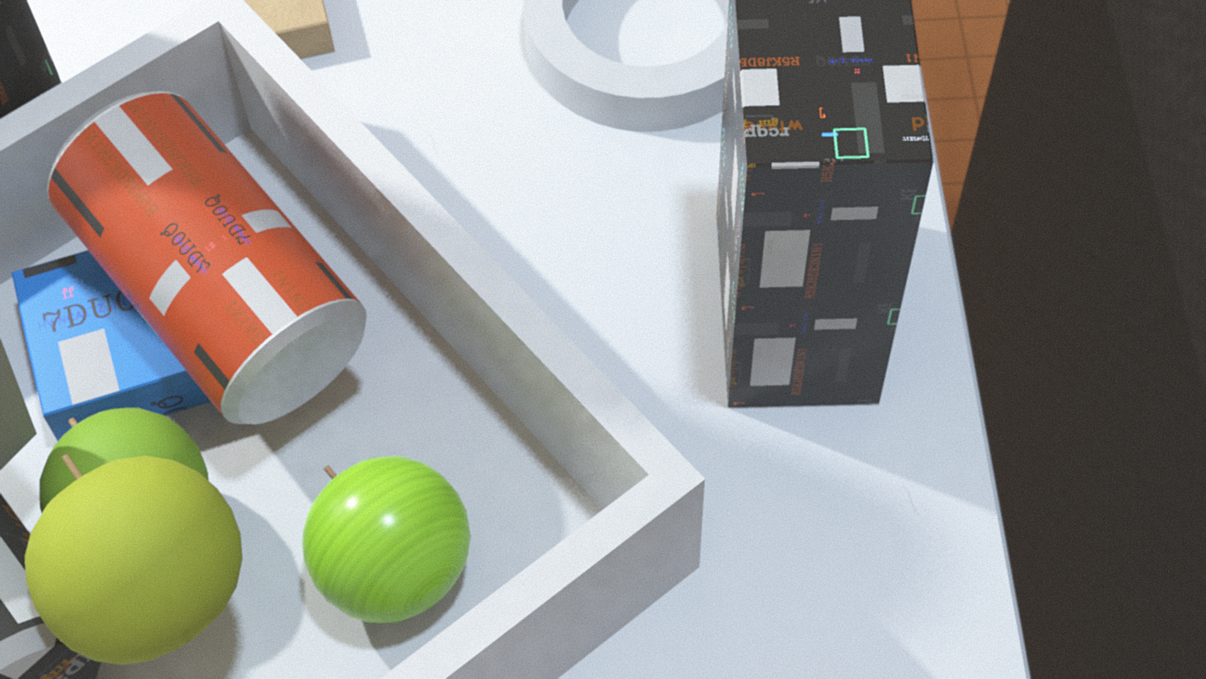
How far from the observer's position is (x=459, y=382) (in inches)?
29.34

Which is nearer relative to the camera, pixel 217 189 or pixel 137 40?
pixel 217 189

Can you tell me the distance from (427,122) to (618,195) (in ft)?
0.308

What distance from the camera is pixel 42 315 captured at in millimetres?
733

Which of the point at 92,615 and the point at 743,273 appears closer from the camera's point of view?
the point at 92,615

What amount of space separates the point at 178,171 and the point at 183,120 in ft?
0.091

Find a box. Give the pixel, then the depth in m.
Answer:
(817, 196), 0.615 m

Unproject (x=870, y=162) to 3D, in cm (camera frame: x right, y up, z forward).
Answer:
(8.7, 5.8, 60.0)

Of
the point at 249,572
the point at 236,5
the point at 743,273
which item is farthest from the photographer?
the point at 236,5

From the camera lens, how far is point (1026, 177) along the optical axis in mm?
1176

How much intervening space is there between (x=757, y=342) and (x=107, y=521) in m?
0.249

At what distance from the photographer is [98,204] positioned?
0.682 meters

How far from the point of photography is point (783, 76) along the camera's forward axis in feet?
2.029

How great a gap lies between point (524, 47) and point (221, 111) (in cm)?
14.1

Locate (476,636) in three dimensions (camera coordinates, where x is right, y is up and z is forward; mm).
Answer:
(-42, -99, 612)

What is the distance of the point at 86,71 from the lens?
740mm

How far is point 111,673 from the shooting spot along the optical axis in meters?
0.684

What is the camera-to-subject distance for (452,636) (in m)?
0.612
